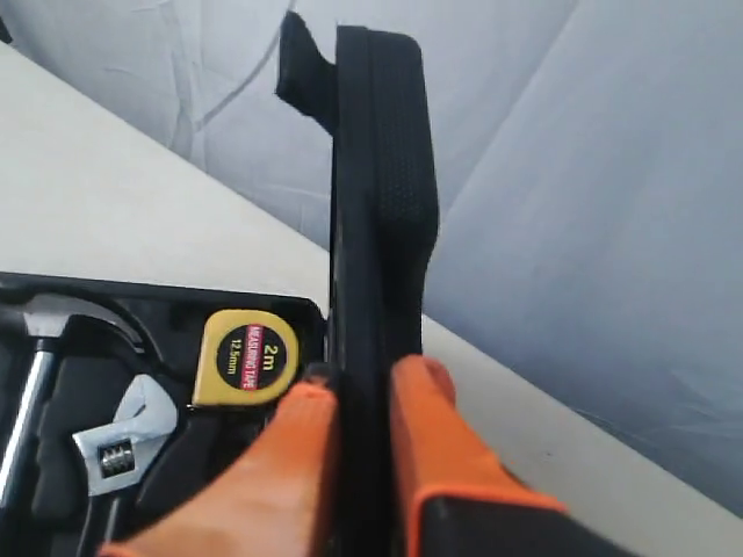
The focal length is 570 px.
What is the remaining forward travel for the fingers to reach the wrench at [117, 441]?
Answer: About 5.7 inches along the axis.
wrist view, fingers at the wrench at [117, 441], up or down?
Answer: Down, in its own frame.
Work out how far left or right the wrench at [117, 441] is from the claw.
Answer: 5.0 inches to the left, more or less.
